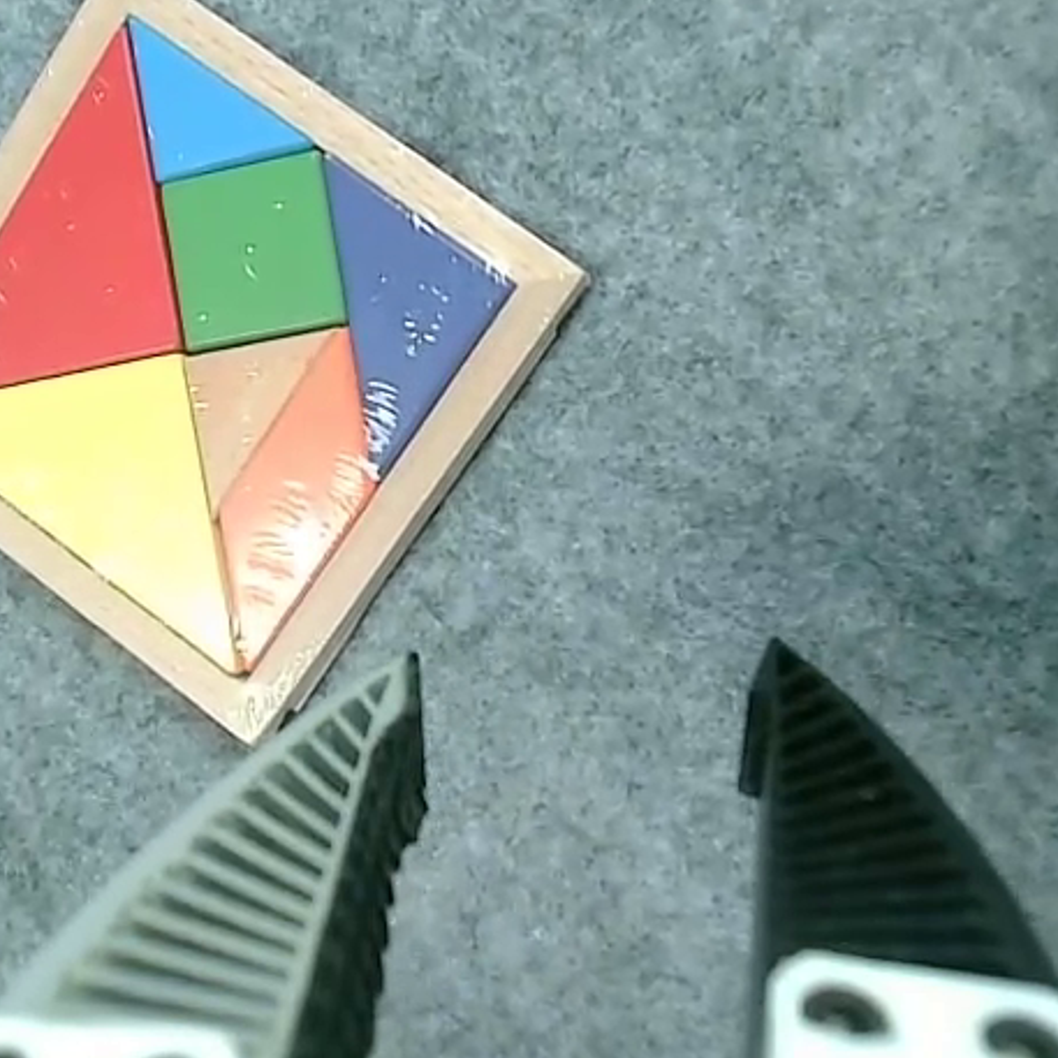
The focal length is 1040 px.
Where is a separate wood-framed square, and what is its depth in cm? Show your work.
Location: (244, 702)
Opposite edges: (37, 579), (357, 114)
Size in the image = sqrt((357 - 37)^2 + (579 - 114)^2) = 564 px
Actual size: about 11.7 cm
Distance from the camera = focal length * actual size / size in the image = 1040 * 11.7 / 564 = 21.6 cm
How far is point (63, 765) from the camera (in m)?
0.233
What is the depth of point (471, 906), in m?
0.219
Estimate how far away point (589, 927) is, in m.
0.216
